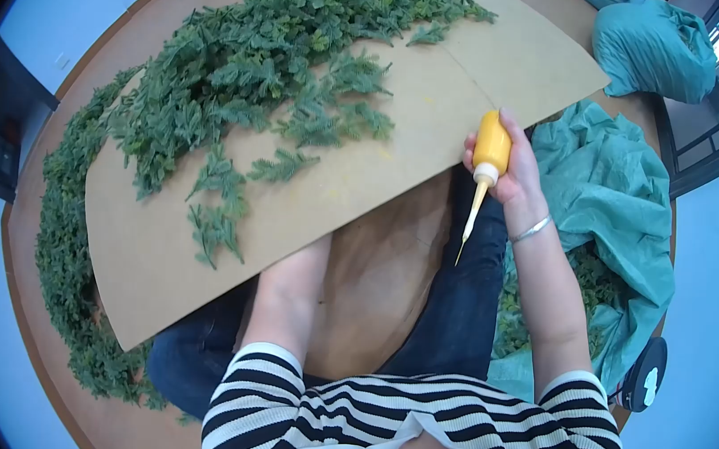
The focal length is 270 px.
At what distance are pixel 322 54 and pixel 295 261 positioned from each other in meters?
0.32

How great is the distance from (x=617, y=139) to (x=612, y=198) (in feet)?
0.74

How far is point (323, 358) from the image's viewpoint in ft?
1.77

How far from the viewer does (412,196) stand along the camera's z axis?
2.052 feet

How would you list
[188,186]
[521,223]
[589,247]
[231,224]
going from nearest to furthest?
[521,223] → [231,224] → [188,186] → [589,247]

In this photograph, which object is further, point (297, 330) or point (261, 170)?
point (261, 170)

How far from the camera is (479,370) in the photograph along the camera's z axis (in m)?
0.41

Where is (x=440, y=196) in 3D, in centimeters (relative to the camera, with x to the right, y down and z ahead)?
(19.2, -6.7, 63.0)

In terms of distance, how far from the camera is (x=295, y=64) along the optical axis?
33.2 centimetres

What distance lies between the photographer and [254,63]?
0.971ft

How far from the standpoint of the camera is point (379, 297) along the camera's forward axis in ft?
1.88

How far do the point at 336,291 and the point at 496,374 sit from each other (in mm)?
409

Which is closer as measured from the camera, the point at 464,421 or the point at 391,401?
the point at 464,421

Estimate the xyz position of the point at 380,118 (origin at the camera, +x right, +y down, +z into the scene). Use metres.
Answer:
(0.027, -0.137, 0.336)

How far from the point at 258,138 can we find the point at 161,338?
1.136 ft

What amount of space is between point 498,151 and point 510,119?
0.04 metres

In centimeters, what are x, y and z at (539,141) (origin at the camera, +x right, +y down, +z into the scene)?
(46.8, -22.0, 58.1)

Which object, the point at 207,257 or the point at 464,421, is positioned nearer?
the point at 464,421

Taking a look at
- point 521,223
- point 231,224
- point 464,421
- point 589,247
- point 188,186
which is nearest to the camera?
point 464,421

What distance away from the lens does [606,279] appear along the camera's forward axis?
0.48 m

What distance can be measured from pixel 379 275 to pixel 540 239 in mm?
369

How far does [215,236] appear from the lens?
0.32 m

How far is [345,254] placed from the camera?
0.60 m
